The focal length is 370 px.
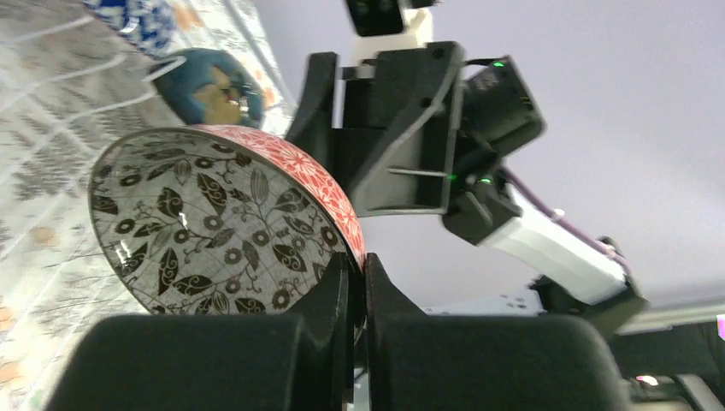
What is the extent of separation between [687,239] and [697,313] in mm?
172

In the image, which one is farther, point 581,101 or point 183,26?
point 581,101

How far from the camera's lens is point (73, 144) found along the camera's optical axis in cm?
30.9

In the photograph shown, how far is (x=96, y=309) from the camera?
0.964 ft

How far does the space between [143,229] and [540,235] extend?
1.124 ft

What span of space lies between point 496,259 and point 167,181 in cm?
78.9

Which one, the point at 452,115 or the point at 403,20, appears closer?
the point at 452,115

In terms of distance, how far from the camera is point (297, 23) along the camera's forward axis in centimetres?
74.0

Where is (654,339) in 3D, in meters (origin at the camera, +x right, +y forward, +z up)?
(0.657, 0.823, -0.294)

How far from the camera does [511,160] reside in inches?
29.22

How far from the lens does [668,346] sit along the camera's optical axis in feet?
2.679

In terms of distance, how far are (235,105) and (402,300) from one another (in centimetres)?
31.4

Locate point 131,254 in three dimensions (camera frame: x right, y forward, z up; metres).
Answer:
(-0.105, 0.164, -0.020)

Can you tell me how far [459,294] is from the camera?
890 millimetres

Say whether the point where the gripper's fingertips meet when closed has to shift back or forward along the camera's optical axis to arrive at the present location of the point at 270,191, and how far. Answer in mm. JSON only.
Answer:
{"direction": "forward", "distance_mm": 24}

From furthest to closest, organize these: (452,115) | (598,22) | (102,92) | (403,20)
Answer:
(598,22), (102,92), (403,20), (452,115)

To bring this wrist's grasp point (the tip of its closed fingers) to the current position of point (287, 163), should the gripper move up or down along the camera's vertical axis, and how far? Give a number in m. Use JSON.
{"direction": "up", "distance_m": 0.034}

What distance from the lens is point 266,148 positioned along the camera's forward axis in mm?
126

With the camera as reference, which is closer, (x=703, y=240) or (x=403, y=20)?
(x=403, y=20)

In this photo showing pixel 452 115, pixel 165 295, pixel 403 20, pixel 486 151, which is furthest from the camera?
pixel 486 151

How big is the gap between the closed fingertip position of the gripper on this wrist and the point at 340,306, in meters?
0.061

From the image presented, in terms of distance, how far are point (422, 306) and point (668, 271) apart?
1.726 feet

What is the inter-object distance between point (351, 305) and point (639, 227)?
858 millimetres

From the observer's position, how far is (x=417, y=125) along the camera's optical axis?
7.80 inches

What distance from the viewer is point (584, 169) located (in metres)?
0.722

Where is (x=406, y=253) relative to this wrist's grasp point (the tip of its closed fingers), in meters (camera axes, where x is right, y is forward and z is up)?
(0.103, 0.733, -0.087)

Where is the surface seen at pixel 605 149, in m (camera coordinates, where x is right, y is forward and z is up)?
(0.464, 0.700, 0.115)
